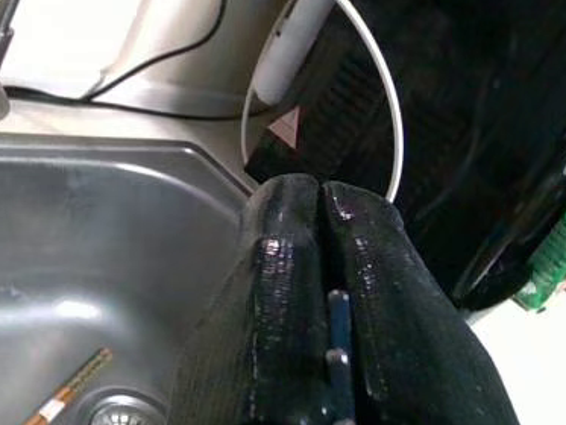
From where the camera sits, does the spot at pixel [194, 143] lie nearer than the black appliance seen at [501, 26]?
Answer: no
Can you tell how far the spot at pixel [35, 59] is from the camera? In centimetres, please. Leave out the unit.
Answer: 59.4
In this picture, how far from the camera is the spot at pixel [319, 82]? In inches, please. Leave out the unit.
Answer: 26.3
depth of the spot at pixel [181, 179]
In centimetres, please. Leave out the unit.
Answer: 64.3
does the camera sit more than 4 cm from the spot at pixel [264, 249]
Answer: yes
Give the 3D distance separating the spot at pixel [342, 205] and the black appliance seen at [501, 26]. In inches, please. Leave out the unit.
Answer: 20.8
